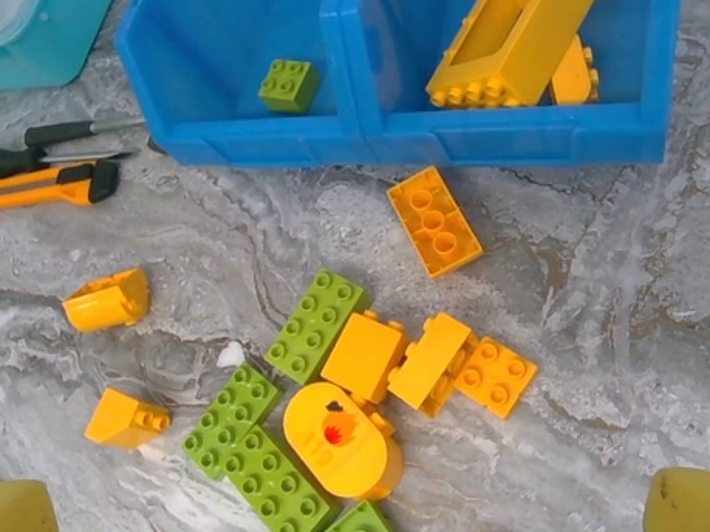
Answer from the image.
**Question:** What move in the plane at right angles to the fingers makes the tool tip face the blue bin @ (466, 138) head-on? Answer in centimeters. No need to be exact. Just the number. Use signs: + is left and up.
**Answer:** -6, 0

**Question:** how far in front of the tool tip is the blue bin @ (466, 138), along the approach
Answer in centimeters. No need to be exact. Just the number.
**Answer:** 25

